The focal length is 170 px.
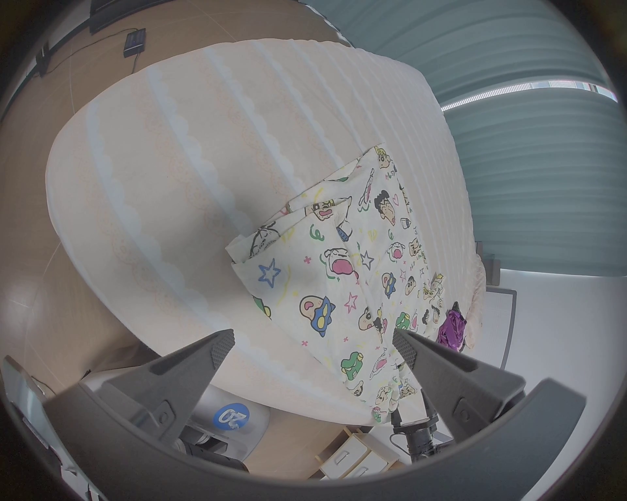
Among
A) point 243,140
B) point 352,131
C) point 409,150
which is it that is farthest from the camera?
point 409,150

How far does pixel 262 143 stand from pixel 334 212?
110 millimetres

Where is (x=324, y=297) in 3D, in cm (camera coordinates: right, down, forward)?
(1.3, 5.4, 18.8)

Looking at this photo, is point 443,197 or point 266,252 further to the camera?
point 443,197

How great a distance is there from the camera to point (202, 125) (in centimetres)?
12.2

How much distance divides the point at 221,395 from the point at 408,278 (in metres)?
0.371

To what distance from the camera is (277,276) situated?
0.499 feet

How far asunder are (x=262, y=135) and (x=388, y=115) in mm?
327

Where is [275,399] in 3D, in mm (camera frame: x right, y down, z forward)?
(-47, 190, 169)

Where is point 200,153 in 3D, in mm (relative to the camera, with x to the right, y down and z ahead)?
(-103, -88, 124)

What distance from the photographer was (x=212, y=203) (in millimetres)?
133

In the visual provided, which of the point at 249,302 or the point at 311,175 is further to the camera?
the point at 311,175

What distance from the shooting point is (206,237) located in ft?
0.430

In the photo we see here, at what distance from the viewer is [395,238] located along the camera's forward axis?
29.2cm

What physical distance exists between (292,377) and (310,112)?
0.347m

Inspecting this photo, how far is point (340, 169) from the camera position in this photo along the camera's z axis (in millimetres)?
215

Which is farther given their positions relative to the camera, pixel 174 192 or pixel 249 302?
pixel 249 302

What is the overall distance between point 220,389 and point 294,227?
19.1cm

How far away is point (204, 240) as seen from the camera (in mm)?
130

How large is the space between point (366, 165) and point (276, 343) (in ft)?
0.871

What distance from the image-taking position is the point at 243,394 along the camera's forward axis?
149 mm

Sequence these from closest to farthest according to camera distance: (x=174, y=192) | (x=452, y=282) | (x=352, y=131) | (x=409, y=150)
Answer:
1. (x=174, y=192)
2. (x=352, y=131)
3. (x=409, y=150)
4. (x=452, y=282)

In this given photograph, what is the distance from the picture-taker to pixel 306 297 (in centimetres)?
17.6
